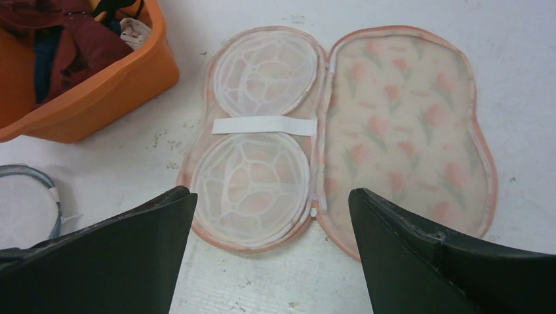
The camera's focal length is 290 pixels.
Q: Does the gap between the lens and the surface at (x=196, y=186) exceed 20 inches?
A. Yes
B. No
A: B
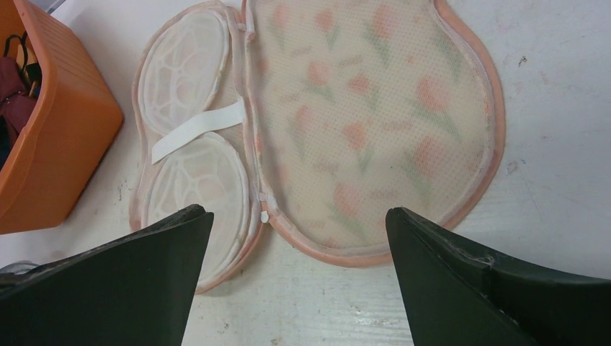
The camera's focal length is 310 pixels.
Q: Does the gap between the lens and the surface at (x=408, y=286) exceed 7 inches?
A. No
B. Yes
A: A
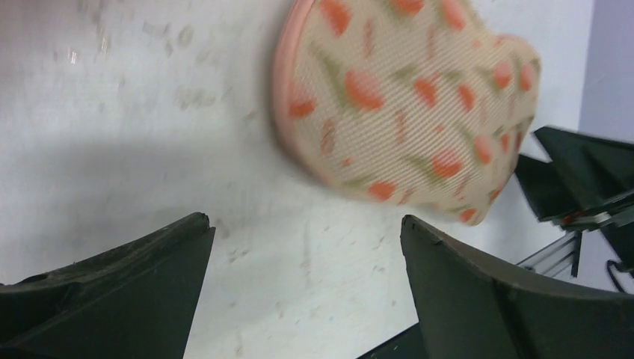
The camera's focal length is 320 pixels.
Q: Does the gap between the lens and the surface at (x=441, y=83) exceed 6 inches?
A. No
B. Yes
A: B
